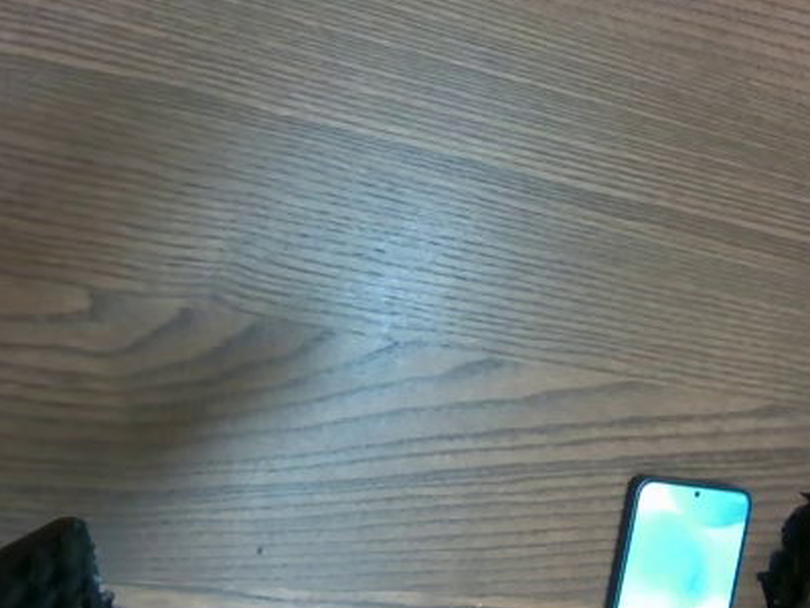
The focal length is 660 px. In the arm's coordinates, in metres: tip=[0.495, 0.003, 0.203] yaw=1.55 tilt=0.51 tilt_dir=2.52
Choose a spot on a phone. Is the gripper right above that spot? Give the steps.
Phone: pixel (675, 586)
Going straight down, the gripper lands at: (275, 380)
Gap right in the picture: about 0.211 m
Gap up in the picture: about -0.116 m
Picture right, in the arm's axes = (cos(yaw), sin(yaw)) = (cos(1.55), sin(1.55)) = (0.021, 1.000)
Picture up, in the arm's axes = (-sin(yaw), cos(yaw)) = (-1.000, 0.021)
Move = gap right * picture right + gap up * picture up = 0.211 * (0.021, 1.000) + (-0.116) * (-1.000, 0.021) = (0.120, 0.209) m
Goal = tip + move = (0.495, 0.003) + (0.120, 0.209) = (0.615, 0.212) m
Length of the move = sqrt(0.120^2 + 0.209^2) = 0.241 m
Lined up (within 0.02 m)? 0.241 >= 0.02, so no
